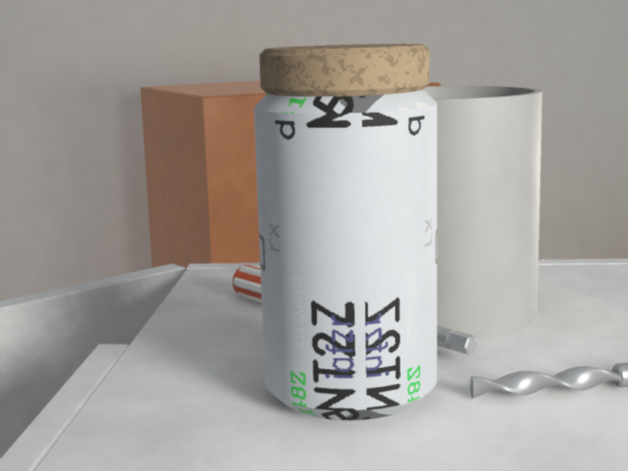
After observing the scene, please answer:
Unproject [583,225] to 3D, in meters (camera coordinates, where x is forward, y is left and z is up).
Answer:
(3.492, -0.979, 0.036)

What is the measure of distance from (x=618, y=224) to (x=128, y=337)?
3.232 meters

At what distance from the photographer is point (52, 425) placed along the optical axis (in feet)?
1.098

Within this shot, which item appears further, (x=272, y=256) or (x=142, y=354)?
(x=142, y=354)

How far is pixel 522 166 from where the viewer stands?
40.8 centimetres

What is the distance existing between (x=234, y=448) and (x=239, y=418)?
0.079ft

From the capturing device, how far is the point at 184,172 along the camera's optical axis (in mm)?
2273

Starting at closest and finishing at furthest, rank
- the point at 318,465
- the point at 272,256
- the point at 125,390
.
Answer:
the point at 318,465, the point at 272,256, the point at 125,390

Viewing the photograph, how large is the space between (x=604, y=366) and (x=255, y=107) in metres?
0.170

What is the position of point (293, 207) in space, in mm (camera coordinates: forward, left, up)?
(315, 7, 9)

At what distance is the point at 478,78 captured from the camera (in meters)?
3.283

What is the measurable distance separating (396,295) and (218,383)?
8.9 centimetres

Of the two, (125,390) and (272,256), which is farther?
(125,390)

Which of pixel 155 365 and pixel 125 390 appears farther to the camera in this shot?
pixel 155 365

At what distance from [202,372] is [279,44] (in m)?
2.800

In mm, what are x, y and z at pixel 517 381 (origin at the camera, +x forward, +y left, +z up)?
(347, -74, -53)

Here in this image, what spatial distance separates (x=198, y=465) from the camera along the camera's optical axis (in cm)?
30.0

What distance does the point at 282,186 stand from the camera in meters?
0.317

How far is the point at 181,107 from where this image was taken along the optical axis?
2.232m

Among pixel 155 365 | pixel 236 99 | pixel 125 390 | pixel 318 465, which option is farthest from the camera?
pixel 236 99

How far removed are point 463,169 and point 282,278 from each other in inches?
4.36

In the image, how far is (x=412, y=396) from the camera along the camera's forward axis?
33.1cm

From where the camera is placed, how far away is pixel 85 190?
3.050m
